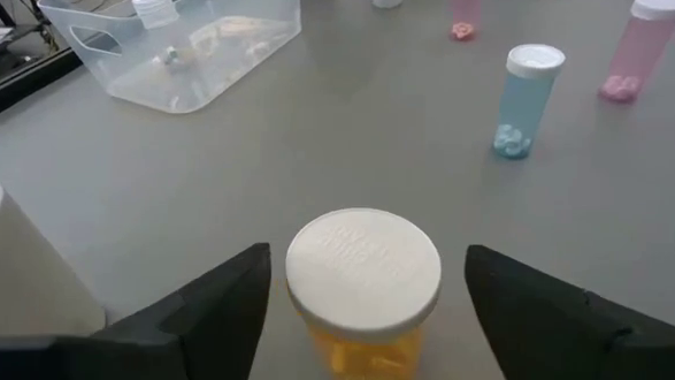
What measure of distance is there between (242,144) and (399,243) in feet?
0.622

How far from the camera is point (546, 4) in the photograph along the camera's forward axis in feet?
1.193

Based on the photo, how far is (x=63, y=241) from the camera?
21.8 centimetres

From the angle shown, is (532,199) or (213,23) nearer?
(532,199)

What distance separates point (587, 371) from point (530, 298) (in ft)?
0.055

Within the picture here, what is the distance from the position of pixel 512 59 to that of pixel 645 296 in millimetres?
124

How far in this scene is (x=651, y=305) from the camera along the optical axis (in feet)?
0.505

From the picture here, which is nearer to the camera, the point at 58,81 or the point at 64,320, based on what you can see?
the point at 64,320

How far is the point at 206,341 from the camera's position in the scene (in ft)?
0.214

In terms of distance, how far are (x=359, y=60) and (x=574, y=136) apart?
0.182 m

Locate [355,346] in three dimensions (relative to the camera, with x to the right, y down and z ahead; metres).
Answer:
(0.005, 0.040, 0.095)

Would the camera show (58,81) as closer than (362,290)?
No

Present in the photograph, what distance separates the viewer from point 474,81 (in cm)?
28.8

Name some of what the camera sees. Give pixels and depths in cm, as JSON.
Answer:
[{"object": "desk", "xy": [309, 157], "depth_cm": 24.7}, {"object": "yellow bottle", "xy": [363, 294], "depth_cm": 9.3}]

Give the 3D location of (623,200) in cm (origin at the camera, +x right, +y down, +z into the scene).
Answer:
(15.0, 0.6, 19.3)

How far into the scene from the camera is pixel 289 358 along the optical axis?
155mm

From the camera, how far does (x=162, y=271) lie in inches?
7.67

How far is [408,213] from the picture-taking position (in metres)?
0.204
